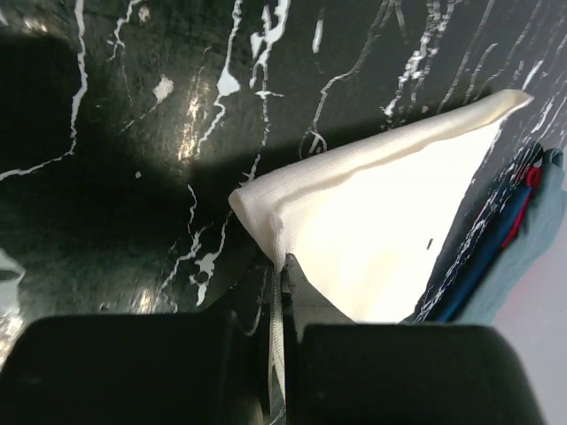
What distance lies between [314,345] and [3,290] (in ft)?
0.33

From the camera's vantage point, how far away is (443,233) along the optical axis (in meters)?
0.33

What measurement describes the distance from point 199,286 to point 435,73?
0.538 ft

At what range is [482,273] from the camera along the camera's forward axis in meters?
0.49

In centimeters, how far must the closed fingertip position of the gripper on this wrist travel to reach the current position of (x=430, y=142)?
12.0

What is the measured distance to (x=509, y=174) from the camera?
0.41 m

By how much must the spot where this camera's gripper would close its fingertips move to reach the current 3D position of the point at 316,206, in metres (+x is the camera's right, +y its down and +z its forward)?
(0.017, -0.024, 0.012)

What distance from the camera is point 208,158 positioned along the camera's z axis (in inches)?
4.57

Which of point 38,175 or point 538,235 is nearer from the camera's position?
point 38,175

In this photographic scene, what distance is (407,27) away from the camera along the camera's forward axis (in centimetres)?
15.2

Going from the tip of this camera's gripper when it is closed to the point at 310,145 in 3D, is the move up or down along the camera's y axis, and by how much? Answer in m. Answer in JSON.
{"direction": "up", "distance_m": 0.049}

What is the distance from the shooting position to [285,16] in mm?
109

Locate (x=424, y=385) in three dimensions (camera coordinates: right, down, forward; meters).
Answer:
(0.012, 0.015, 0.030)

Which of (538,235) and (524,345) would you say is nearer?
(538,235)

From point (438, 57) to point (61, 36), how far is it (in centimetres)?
17.2

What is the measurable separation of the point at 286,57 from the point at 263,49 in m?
0.01

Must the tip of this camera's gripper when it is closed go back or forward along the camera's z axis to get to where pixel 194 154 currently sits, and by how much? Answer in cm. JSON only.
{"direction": "back", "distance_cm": 3.7}

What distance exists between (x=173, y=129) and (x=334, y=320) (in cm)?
7.1

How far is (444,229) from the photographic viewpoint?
1.049ft

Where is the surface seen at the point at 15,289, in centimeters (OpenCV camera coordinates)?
(-7.5, 2.0, 9.5)

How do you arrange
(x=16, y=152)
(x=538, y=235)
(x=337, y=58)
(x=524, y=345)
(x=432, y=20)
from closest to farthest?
(x=16, y=152) < (x=337, y=58) < (x=432, y=20) < (x=538, y=235) < (x=524, y=345)

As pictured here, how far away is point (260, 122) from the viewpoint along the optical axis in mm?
123

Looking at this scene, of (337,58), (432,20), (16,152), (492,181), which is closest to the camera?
(16,152)

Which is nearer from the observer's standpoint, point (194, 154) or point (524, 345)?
point (194, 154)

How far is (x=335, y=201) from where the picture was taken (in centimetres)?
17.0

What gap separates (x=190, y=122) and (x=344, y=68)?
6.9 cm

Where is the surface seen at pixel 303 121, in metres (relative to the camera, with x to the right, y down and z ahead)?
(0.007, -0.037, 0.138)
